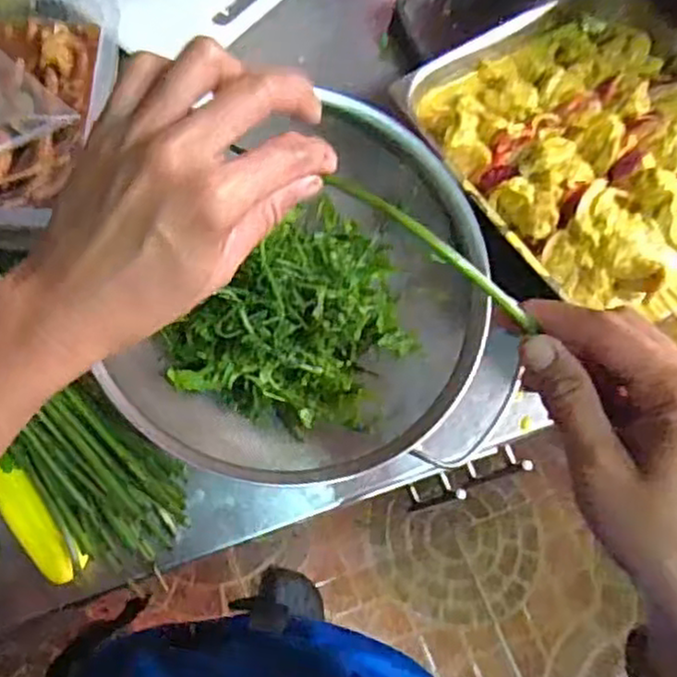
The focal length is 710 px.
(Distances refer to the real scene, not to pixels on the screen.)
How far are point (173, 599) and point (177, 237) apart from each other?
1.097 metres

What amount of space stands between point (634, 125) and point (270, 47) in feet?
0.926

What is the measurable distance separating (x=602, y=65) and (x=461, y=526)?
91.2cm

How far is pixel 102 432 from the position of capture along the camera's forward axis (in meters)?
0.409

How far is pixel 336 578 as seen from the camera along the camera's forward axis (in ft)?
4.175

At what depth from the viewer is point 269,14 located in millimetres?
576

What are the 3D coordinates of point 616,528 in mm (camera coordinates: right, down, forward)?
(96, 70, 277)

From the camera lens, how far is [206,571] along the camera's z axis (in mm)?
1207

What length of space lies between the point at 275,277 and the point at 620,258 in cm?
23.2

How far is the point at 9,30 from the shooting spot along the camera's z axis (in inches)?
19.62

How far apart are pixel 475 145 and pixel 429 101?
0.058m

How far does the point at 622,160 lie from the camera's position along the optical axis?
57.1 cm

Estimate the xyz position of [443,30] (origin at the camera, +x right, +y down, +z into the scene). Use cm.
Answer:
(8.0, -25.8, 63.4)

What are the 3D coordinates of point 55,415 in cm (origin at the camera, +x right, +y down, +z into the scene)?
(-17.5, 4.7, 40.7)

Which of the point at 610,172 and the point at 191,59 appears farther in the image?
the point at 610,172

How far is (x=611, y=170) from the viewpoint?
0.571 meters

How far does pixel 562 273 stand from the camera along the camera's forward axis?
0.532m

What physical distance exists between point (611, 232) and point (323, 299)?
0.201 metres

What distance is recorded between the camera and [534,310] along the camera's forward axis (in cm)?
30.5
